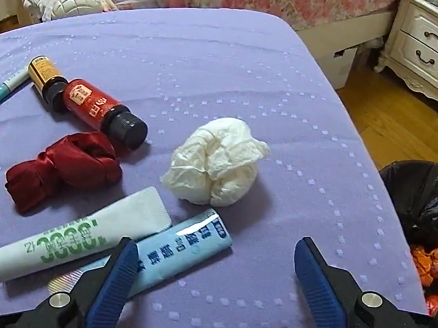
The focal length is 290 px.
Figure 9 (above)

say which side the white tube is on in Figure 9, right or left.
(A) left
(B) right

A

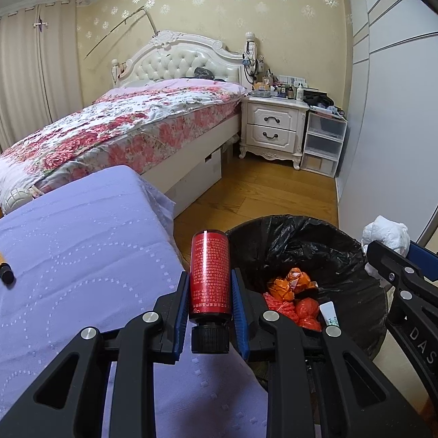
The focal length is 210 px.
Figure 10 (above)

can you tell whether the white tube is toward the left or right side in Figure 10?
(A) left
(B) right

B

